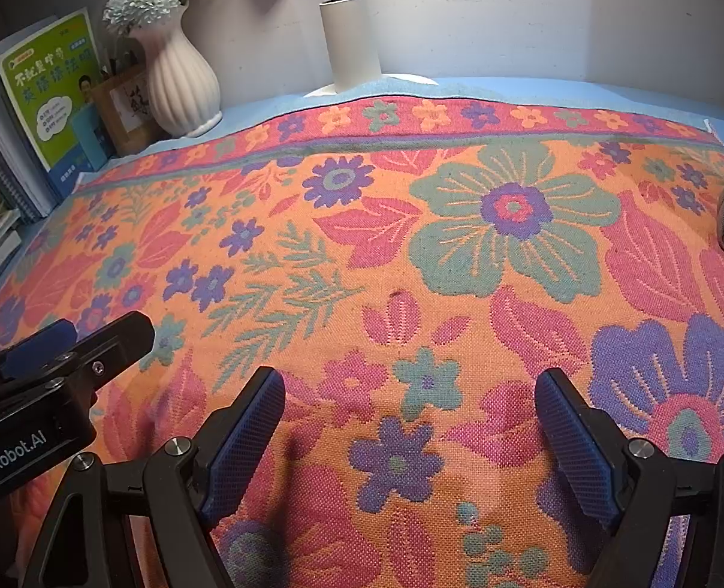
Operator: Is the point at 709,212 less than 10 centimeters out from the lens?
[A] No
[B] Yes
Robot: [A]
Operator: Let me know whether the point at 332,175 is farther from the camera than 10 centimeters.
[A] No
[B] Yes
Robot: [B]
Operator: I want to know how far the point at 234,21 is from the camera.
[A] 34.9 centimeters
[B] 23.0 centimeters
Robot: [A]
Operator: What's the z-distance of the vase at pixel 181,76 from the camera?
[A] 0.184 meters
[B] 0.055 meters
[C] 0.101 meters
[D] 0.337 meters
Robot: [D]
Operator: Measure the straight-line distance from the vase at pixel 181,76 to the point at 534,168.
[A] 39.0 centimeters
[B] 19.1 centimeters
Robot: [A]
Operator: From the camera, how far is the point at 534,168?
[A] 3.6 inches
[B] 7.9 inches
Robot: [B]
